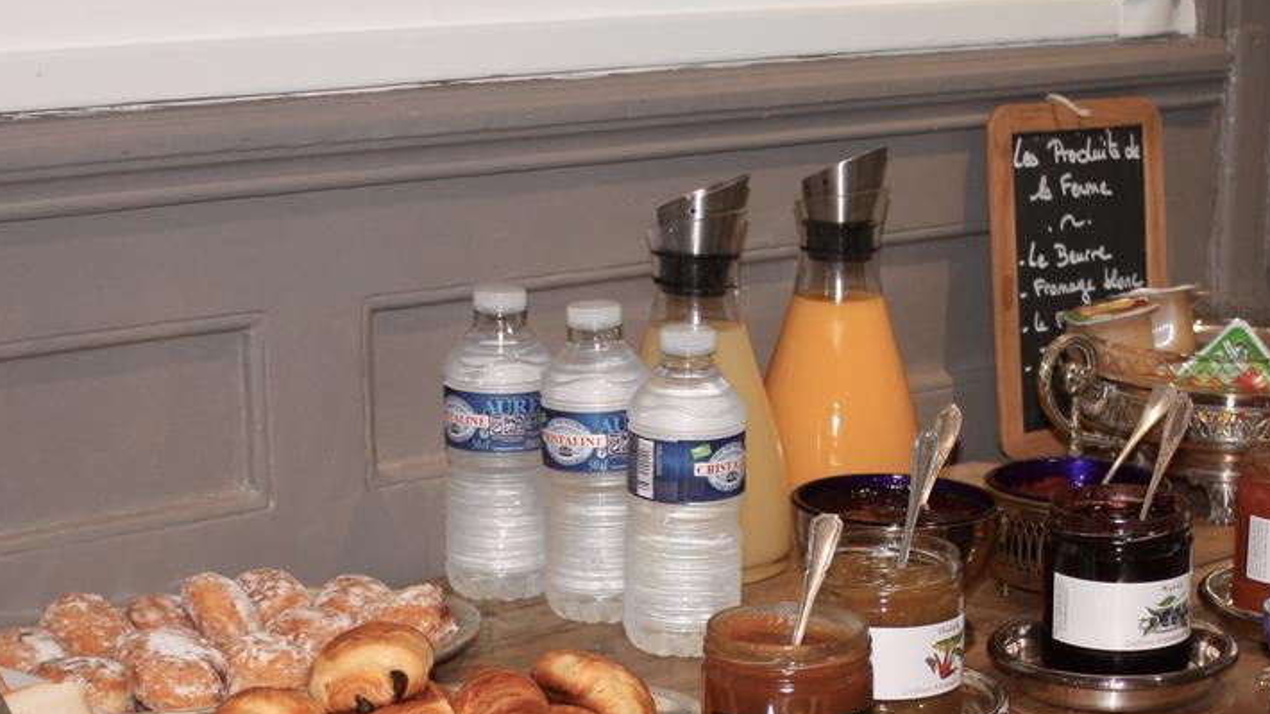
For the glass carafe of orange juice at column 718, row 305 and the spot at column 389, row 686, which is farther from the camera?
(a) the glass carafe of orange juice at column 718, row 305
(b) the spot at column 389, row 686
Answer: a
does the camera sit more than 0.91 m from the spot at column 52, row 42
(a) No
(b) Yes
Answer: b
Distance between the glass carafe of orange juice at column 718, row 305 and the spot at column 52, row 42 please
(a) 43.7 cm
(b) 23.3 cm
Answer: a
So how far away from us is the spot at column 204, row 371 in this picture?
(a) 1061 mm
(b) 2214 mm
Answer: b
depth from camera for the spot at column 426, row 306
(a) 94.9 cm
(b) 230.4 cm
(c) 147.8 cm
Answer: b
